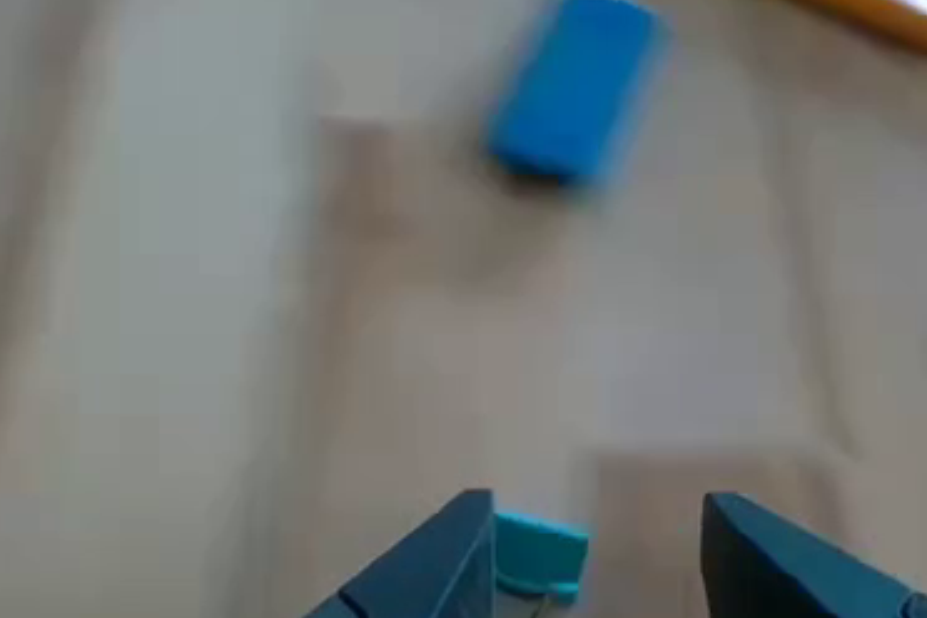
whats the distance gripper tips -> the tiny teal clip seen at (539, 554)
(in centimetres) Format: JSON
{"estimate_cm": 1.1}

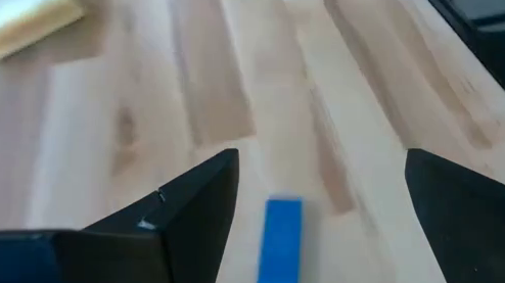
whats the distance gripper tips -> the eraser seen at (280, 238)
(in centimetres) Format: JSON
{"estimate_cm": 8.3}

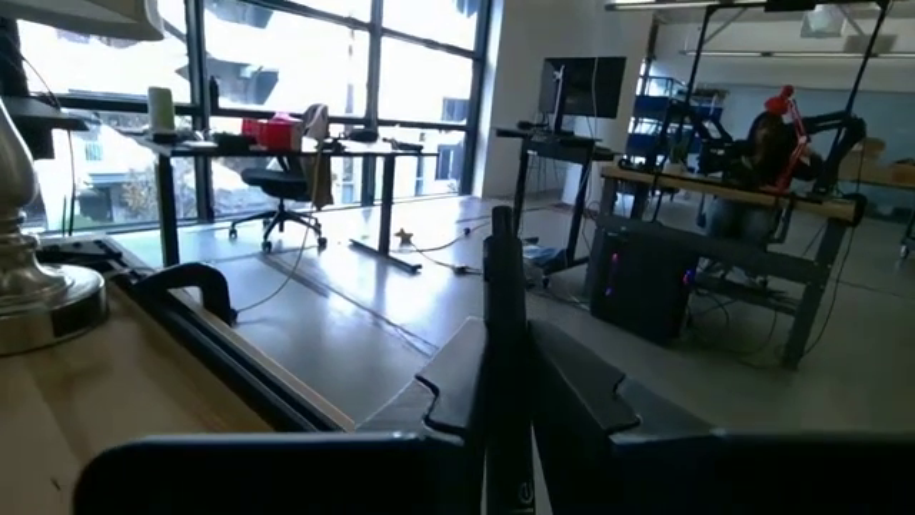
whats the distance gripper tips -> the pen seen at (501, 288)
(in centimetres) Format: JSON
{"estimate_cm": 1.3}

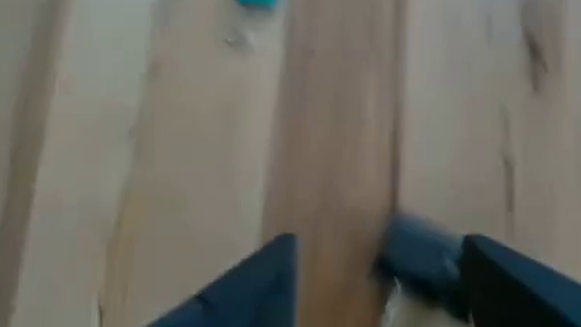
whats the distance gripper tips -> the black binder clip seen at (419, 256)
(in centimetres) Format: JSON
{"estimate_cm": 2.4}

